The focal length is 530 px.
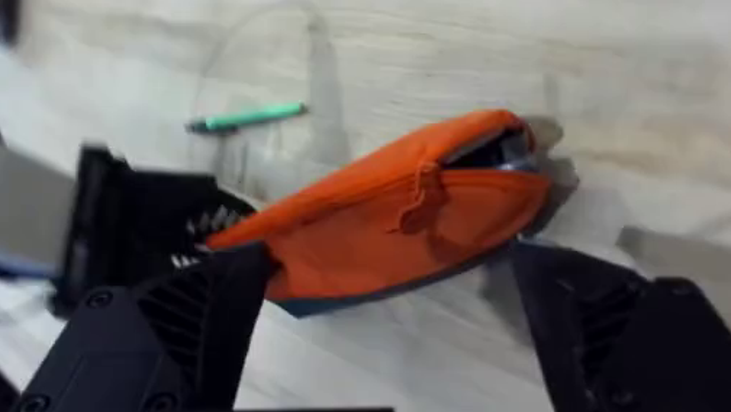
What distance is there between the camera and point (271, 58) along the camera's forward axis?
0.45 m

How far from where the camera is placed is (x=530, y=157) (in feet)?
0.90

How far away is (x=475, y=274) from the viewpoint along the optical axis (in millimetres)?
335

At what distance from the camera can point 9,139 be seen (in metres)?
0.76

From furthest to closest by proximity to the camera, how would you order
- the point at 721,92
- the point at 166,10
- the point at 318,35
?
the point at 166,10 → the point at 318,35 → the point at 721,92

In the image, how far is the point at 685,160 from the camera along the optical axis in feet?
0.88

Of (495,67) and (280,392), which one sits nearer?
(495,67)

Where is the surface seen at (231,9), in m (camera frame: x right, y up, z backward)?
(-0.120, 0.177, -0.486)

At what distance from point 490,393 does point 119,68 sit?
0.51 m

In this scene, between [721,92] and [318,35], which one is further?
[318,35]

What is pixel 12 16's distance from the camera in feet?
2.48

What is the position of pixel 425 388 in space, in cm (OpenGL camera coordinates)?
(4.1, -12.3, -35.4)

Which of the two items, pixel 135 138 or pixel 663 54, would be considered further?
pixel 135 138

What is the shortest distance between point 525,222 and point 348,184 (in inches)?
3.86

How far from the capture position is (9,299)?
754 millimetres

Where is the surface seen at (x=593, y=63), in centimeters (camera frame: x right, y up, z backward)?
(12.9, 8.1, -29.7)

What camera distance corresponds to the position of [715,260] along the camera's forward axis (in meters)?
0.26

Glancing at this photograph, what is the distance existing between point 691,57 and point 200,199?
0.962ft

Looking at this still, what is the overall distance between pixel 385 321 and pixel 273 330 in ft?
0.38

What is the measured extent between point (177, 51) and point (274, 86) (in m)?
0.15

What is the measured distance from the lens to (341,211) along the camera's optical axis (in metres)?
0.30

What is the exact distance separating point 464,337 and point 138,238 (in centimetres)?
21.1

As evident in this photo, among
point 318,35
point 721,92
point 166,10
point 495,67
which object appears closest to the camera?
point 721,92
